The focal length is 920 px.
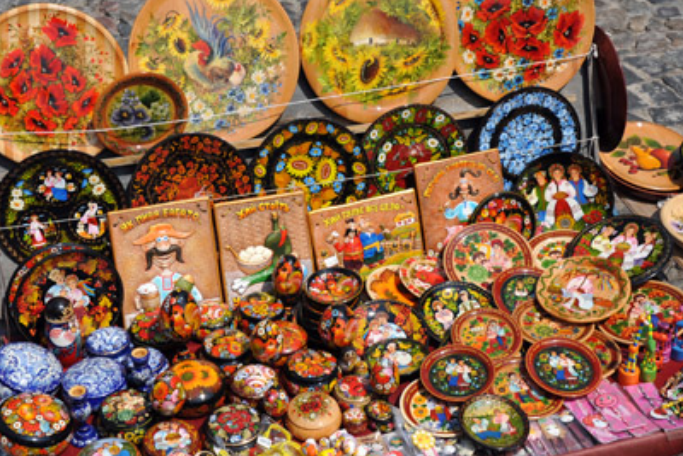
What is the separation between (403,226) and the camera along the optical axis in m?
4.24

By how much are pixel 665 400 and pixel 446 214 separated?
1.28 m

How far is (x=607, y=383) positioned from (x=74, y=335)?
2.11 m

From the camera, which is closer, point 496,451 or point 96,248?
point 496,451

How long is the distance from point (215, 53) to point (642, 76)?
4.05m

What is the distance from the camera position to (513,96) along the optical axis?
4.39m

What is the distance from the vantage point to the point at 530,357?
365cm

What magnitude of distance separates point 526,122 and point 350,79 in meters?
0.90

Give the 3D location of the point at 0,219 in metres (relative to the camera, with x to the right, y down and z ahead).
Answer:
(-1.44, -0.04, 3.86)

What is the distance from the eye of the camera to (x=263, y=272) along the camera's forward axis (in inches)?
159

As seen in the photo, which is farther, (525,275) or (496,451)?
(525,275)

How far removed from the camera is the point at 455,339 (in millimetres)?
3716

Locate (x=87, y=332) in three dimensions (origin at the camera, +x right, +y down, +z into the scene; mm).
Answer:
(-1066, 438, 3842)

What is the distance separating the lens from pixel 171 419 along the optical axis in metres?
3.43

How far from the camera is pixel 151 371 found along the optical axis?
11.6ft

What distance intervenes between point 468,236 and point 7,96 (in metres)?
2.09

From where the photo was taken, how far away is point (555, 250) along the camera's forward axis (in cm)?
433

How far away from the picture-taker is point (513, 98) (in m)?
4.39

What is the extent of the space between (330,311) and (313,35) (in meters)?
1.30

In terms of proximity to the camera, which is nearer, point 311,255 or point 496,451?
point 496,451

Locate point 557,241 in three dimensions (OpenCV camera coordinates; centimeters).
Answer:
(102, 6, 435)
